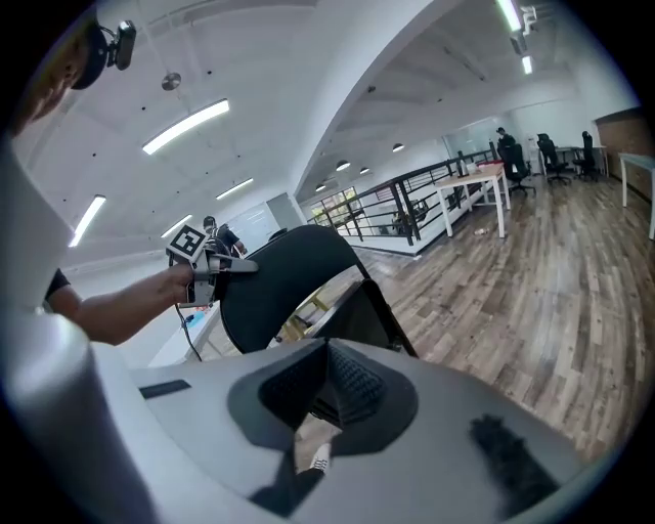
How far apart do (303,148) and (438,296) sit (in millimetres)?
3669

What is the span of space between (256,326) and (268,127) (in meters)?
4.694

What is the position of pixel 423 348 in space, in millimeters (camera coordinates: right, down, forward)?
(590, 539, 824)

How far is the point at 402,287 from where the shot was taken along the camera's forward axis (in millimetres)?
1462

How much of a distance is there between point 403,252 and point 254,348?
6.733ft

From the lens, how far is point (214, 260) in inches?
10.67

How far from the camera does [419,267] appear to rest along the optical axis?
1609 millimetres

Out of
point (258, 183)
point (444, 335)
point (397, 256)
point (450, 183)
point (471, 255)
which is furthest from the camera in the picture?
point (258, 183)

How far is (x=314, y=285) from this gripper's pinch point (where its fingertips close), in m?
0.290

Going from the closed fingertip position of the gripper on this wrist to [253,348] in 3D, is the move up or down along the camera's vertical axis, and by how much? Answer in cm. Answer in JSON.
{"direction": "down", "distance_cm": 15.7}

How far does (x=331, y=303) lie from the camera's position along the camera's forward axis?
5.940ft

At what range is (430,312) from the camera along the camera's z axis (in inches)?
40.63

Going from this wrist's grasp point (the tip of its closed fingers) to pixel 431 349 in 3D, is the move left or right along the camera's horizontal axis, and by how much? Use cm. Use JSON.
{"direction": "right", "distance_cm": 63.4}

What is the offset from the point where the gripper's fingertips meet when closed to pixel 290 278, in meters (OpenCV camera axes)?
(-0.093, -0.017, 0.264)

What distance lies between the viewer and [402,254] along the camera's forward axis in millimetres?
2022

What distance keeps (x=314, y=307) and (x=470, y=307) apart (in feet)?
5.221

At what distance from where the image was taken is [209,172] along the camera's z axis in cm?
343.6

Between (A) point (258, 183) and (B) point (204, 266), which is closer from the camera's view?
(B) point (204, 266)

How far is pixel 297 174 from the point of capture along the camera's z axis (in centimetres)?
412.8

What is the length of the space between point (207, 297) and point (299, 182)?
490.4cm

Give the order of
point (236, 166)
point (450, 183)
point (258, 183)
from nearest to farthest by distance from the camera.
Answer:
point (450, 183)
point (236, 166)
point (258, 183)

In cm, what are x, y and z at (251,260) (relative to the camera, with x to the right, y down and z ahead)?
(-18.0, -0.8, 32.5)

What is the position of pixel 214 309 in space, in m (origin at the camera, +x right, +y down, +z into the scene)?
(-0.836, 0.327, 0.930)

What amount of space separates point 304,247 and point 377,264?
1.911 meters

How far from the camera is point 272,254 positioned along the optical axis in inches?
14.18

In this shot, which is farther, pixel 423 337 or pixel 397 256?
pixel 397 256

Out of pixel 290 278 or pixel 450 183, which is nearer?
pixel 290 278
